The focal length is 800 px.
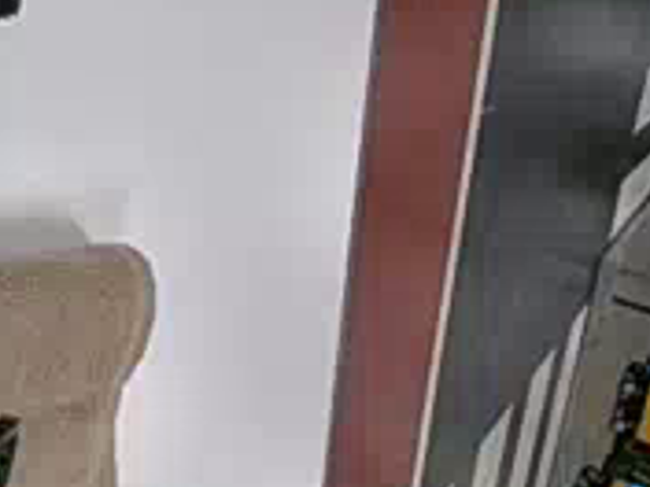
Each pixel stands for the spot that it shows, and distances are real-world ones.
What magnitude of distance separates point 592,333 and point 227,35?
691.8cm

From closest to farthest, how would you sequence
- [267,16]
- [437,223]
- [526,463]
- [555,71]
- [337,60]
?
[267,16] < [337,60] < [437,223] < [555,71] < [526,463]

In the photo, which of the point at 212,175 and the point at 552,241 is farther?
the point at 552,241

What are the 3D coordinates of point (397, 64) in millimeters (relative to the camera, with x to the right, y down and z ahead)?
(243, -602, 2658)

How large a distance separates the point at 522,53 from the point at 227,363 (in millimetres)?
3307

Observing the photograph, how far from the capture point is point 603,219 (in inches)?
241.42

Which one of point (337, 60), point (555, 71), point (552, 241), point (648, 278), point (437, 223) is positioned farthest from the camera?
point (648, 278)

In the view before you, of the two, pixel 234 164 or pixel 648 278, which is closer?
pixel 234 164

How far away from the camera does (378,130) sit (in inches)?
106.60

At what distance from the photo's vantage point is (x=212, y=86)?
416 millimetres

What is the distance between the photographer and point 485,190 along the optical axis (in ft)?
11.78

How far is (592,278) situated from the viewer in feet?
20.87

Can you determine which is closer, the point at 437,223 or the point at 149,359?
the point at 149,359

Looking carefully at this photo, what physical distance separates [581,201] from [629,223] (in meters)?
2.12

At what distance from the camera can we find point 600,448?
8940 millimetres

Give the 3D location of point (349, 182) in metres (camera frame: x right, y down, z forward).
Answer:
(0.017, -0.044, 0.566)

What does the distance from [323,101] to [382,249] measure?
2.49m

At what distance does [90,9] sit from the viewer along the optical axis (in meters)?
0.34

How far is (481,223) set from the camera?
3.69 meters

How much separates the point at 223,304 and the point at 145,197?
0.348 ft

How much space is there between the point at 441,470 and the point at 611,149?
280.9 centimetres

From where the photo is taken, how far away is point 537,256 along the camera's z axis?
472.1 centimetres

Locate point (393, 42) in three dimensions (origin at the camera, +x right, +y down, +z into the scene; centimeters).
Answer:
(22.5, -66.2, 259.8)
